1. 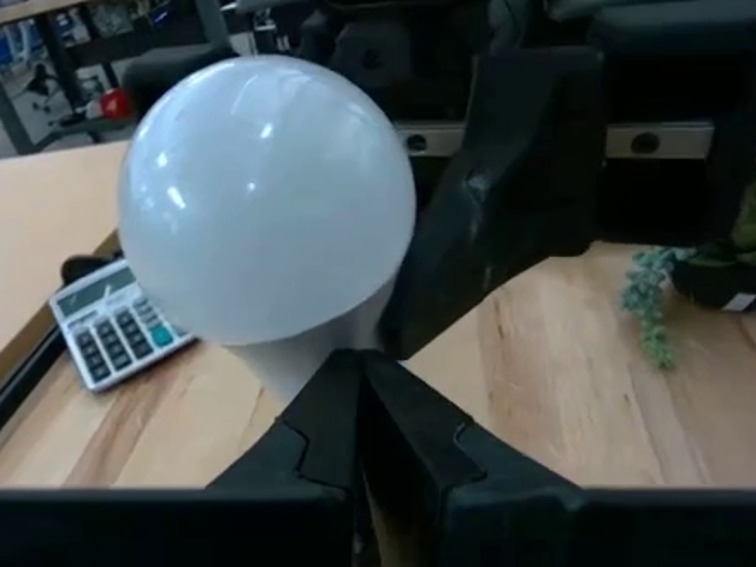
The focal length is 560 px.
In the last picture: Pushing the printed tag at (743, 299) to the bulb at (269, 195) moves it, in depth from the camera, closer
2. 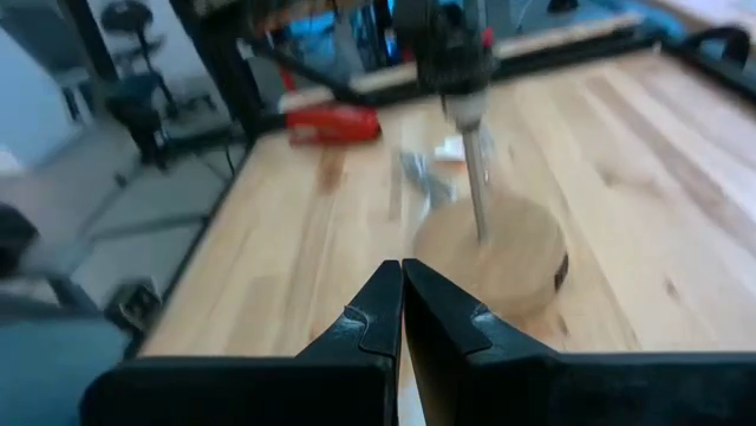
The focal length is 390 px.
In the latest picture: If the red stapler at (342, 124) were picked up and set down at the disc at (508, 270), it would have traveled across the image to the right.
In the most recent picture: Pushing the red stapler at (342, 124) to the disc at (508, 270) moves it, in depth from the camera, closer
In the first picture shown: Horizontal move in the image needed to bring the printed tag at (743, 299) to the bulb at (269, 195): left.
